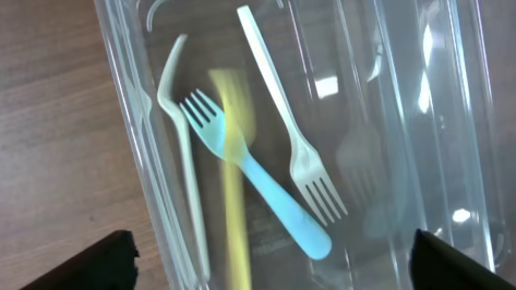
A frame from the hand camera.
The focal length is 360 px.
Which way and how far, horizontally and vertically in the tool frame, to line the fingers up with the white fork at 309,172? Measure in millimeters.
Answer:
Right by 27 mm, down by 83 mm
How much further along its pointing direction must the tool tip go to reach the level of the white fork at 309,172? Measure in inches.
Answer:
Roughly 6.3 in
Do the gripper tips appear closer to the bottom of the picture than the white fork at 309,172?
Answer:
Yes
